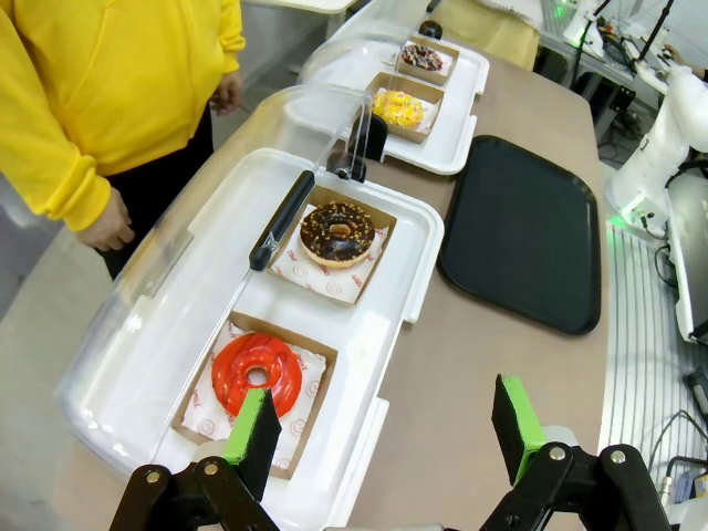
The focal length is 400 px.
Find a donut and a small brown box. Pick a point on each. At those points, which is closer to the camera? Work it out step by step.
Donut: pixel (251, 351), depth ≈ 39.0 cm
Small brown box: pixel (436, 80), depth ≈ 74.0 cm
Comparison: 39.0 < 74.0
Answer: donut
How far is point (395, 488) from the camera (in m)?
0.378
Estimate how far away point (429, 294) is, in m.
0.504
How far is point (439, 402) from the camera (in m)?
0.433
